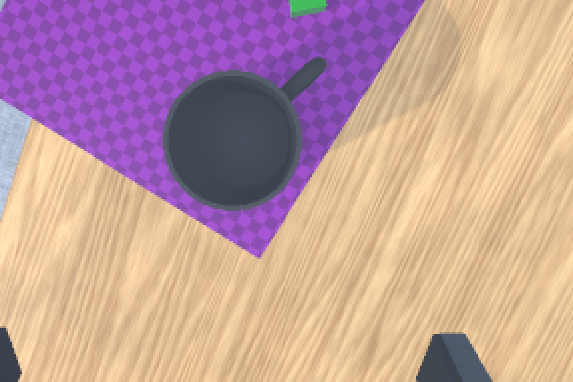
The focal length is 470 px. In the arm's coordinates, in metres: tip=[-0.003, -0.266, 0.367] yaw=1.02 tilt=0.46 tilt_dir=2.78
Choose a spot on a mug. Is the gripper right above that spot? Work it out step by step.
Mug: pixel (237, 136)
Where the gripper would land: (255, 200)
Gap right in the picture ≈ -0.015 m
Gap up in the picture ≈ 0.051 m
Picture right, in the arm's axes = (cos(yaw), sin(yaw)) = (cos(1.02), sin(1.02)) = (0.523, 0.852)
Picture up, in the arm's axes = (-sin(yaw), cos(yaw)) = (-0.852, 0.523)
Move = gap right × picture right + gap up × picture up = -0.015 × (0.523, 0.852) + 0.051 × (-0.852, 0.523) = (-0.051, 0.014) m
Goal = tip + move = (-0.003, -0.266) + (-0.051, 0.014) = (-0.054, -0.252) m
Length of the move = √((-0.051)² + 0.014²) = 0.053 m
Lined up (within 0.02 m)? 0.053 ≥ 0.02, so no
